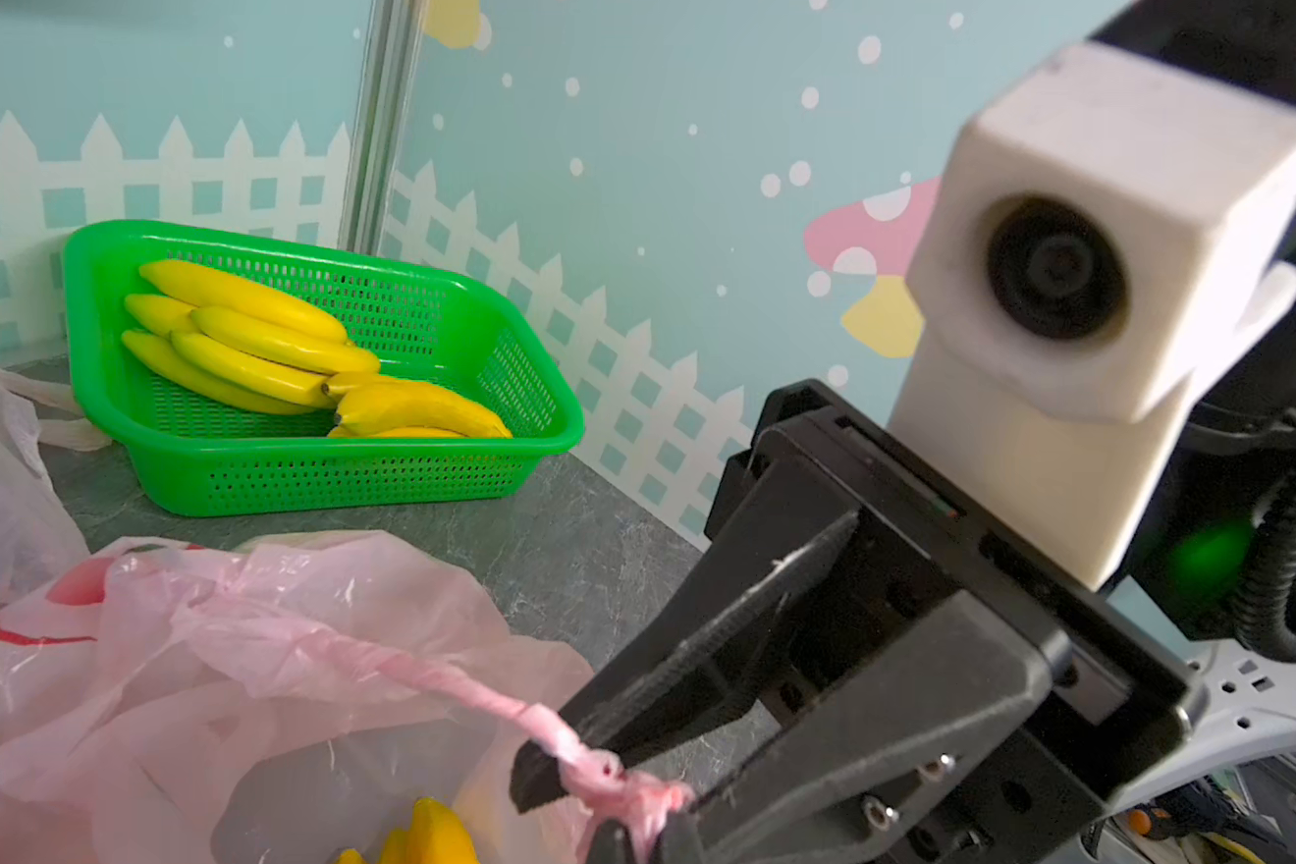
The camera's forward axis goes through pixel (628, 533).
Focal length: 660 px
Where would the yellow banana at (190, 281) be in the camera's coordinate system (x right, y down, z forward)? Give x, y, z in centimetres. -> [-36.8, -18.5, 53.7]
